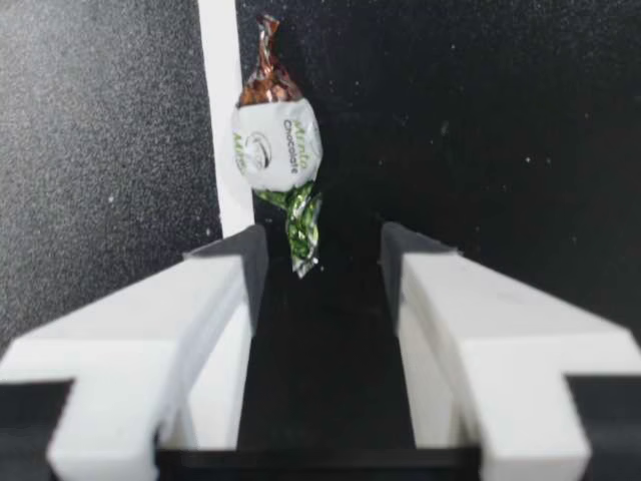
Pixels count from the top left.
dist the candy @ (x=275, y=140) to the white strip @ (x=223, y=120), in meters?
0.018 m

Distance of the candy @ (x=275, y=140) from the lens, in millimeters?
151 mm

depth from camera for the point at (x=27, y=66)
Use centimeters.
15.8 cm

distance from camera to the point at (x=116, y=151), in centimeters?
16.3 cm

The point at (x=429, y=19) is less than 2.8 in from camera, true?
no

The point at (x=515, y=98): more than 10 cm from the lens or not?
yes

